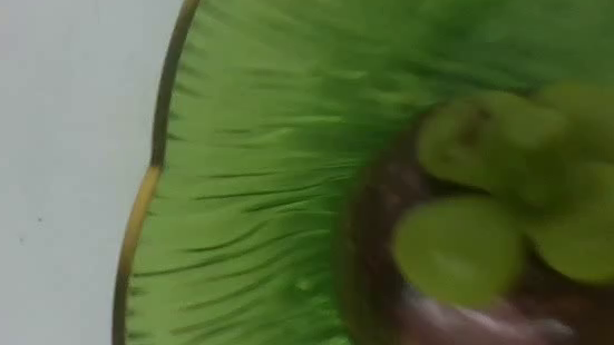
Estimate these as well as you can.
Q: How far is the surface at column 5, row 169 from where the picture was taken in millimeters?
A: Estimated at 239 mm.
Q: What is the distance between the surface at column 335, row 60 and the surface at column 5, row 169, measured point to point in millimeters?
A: Somewhere around 85 mm.
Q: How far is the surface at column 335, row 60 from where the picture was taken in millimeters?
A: Close to 216 mm.
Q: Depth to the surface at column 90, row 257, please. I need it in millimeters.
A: Estimated at 235 mm.
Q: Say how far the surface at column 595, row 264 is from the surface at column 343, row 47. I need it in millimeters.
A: Around 66 mm.
